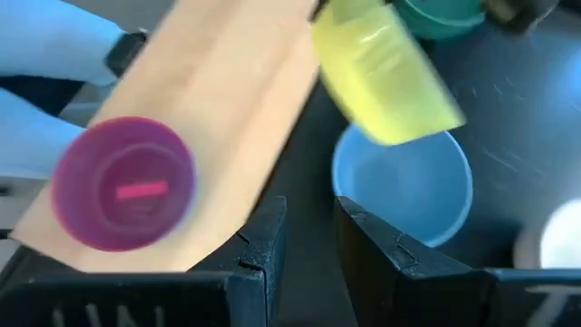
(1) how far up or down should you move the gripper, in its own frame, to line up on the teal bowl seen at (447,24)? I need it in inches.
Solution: Move the gripper 3.6 inches up.
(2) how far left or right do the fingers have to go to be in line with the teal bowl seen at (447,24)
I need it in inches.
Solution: Should be 7.5 inches right.
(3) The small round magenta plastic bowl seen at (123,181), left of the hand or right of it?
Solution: Easy: left.
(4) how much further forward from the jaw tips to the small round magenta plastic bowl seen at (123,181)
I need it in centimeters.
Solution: Around 16.8 centimeters forward.
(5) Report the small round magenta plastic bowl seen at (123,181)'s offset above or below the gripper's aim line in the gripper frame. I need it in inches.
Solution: It's 2.4 inches down.
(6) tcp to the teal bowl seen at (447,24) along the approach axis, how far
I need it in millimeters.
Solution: 317 millimeters.
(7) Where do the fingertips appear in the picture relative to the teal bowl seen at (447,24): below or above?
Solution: In the picture, the fingertips are below the teal bowl seen at (447,24).
